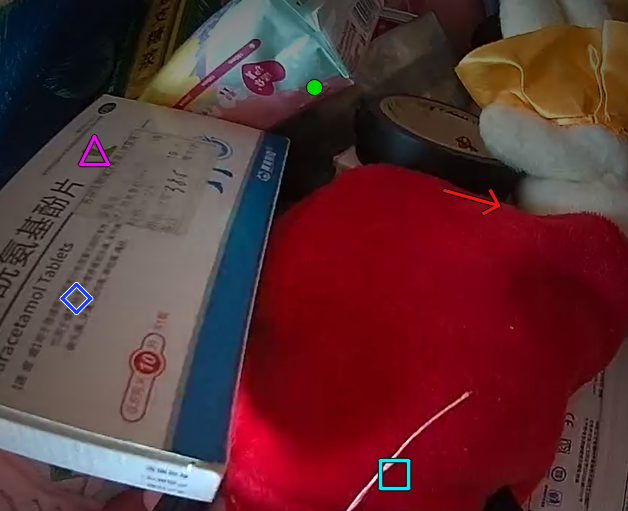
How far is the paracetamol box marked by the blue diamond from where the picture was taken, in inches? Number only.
3.1

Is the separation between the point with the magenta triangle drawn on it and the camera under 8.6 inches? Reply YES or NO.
YES

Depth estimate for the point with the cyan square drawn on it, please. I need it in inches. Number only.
3.0

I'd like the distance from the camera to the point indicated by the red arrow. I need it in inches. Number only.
4.0

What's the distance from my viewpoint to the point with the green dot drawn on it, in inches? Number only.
5.3

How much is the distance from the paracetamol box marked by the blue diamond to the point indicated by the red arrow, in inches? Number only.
3.6

